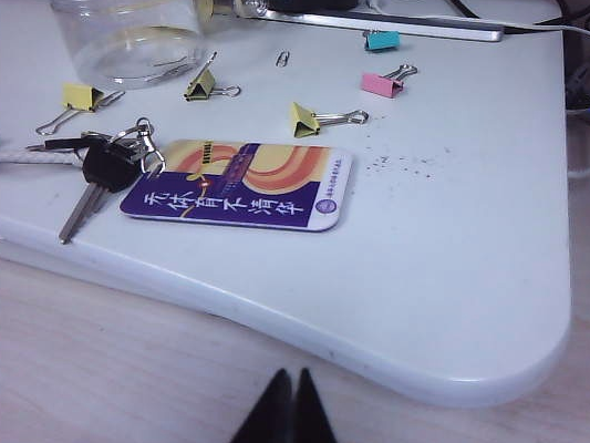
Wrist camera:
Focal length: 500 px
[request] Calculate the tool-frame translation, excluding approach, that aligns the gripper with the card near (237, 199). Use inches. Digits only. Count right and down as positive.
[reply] [-1.9, 2.3]
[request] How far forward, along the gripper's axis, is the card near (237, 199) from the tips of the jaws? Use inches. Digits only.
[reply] 5.8
